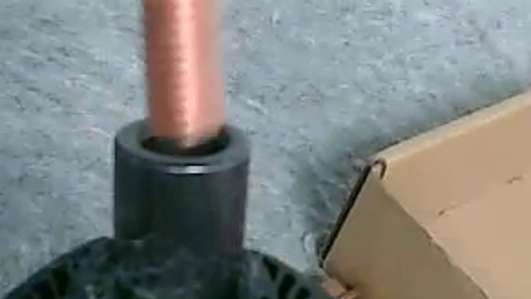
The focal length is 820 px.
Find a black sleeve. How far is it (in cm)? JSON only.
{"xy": [181, 190], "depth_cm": 10.3}
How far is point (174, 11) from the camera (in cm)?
10.1
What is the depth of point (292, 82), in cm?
32.6
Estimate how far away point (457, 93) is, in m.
0.346
